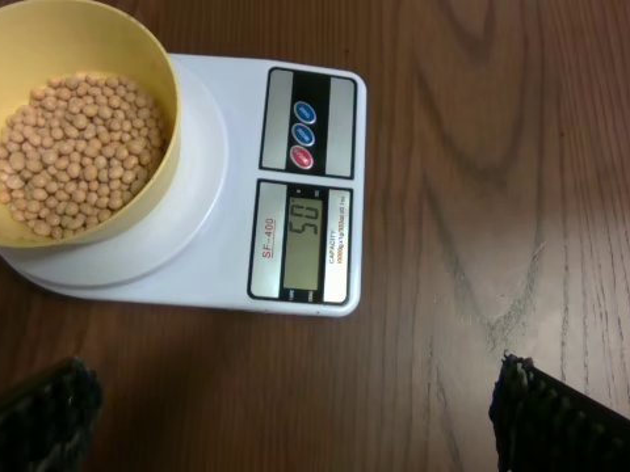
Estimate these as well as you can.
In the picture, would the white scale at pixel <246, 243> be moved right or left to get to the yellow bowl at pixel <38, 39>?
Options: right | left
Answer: left
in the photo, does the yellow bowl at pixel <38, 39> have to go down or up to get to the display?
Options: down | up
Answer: down
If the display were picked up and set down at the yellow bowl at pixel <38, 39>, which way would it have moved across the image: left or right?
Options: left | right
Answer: left
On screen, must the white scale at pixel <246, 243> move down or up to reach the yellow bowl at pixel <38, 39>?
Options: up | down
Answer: up
